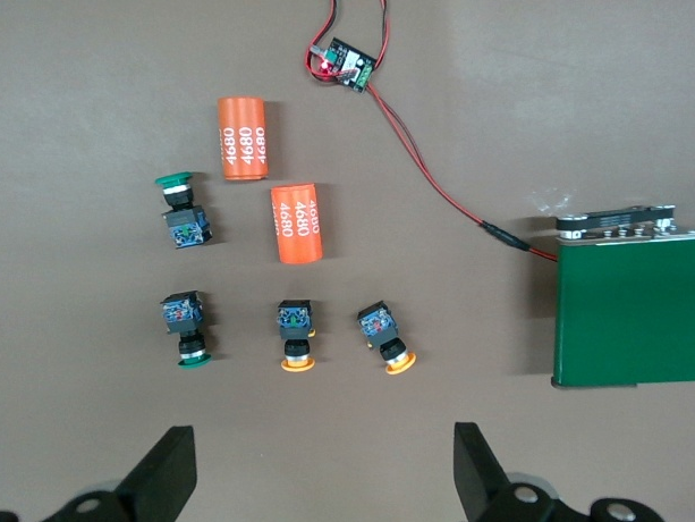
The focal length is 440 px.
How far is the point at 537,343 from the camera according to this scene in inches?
20.08

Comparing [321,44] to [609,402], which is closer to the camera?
[321,44]

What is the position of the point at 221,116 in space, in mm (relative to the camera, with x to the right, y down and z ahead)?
(-124, -143, 437)

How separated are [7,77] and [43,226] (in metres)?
0.160

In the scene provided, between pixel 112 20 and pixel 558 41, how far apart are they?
0.451 meters

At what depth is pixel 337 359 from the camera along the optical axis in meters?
0.533

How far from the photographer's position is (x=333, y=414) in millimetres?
552

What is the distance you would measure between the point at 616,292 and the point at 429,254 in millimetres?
188

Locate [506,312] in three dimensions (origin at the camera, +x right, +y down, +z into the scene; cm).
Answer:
(18.4, 6.0, 50.3)

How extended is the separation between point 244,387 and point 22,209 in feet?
1.089

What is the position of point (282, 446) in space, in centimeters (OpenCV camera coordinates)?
(-8.4, 24.2, 56.8)

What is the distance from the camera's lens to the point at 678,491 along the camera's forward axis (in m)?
0.547

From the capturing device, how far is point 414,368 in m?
0.529

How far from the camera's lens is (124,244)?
1.688ft

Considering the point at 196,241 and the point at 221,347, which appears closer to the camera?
the point at 196,241

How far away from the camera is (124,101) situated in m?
0.474

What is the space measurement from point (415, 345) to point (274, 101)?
1.038 feet

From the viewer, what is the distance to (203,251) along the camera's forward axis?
0.512m

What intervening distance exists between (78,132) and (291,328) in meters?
0.318

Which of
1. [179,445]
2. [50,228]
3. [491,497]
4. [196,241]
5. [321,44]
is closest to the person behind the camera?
[491,497]

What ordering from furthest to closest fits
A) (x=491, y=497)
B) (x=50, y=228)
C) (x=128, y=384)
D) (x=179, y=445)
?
1. (x=128, y=384)
2. (x=50, y=228)
3. (x=179, y=445)
4. (x=491, y=497)

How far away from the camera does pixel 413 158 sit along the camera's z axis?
467mm

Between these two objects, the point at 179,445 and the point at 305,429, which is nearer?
the point at 179,445
